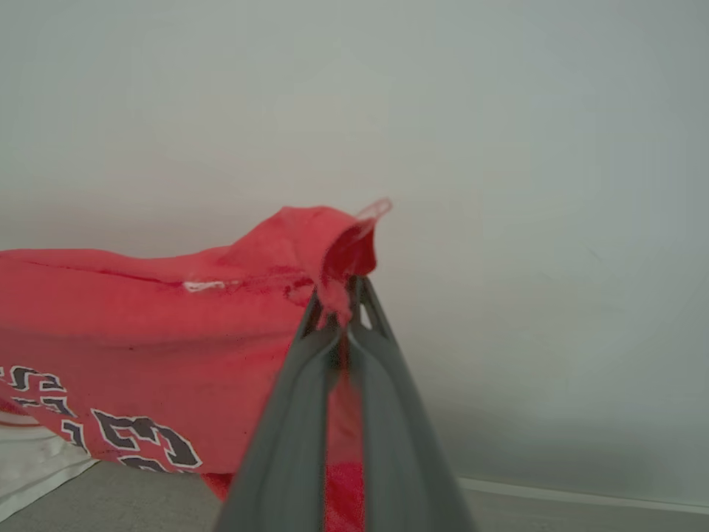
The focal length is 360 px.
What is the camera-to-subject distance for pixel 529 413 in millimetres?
370

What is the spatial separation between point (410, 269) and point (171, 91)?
0.202 metres

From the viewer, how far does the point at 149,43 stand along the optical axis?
223mm

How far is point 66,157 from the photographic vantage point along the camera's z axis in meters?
0.257

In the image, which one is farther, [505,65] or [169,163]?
[169,163]

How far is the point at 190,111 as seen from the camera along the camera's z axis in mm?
225

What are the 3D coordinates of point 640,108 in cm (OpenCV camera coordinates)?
(15.3, -8.4, 19.3)

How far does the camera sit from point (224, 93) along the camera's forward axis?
0.216 m

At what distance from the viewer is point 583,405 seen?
351 mm

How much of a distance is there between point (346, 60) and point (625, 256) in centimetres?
22.4

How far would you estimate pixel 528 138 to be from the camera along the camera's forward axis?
211mm

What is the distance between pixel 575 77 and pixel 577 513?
0.307 meters

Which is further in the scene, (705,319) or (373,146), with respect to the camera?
(705,319)

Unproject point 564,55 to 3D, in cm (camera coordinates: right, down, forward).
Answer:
(11.0, -11.0, 18.9)

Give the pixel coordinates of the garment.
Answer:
[113, 325]

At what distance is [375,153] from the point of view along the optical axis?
0.228 metres

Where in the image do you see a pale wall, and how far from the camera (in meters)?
(532, 148), 0.214 meters

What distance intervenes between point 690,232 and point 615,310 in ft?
0.244

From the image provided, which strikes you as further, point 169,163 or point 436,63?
point 169,163
